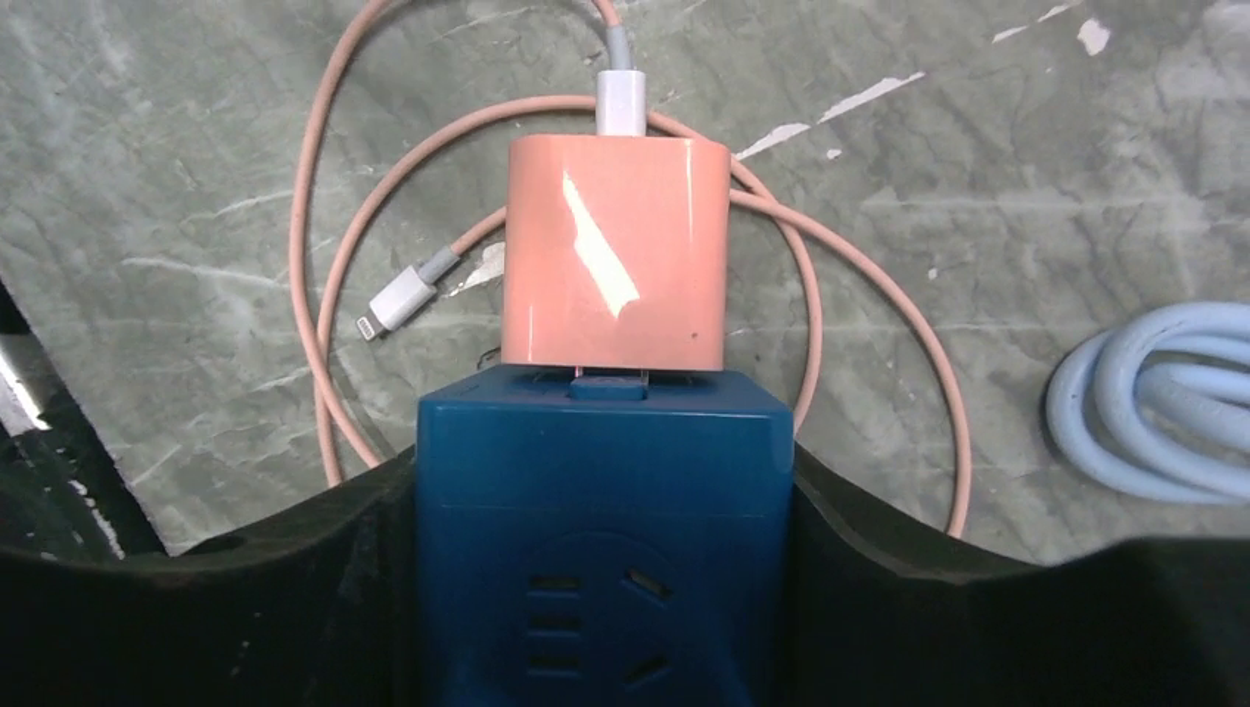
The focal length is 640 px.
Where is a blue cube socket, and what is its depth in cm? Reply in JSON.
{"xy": [605, 482], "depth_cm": 9.8}
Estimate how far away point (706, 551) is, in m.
0.10
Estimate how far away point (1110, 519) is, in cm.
15.8
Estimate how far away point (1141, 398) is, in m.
0.14
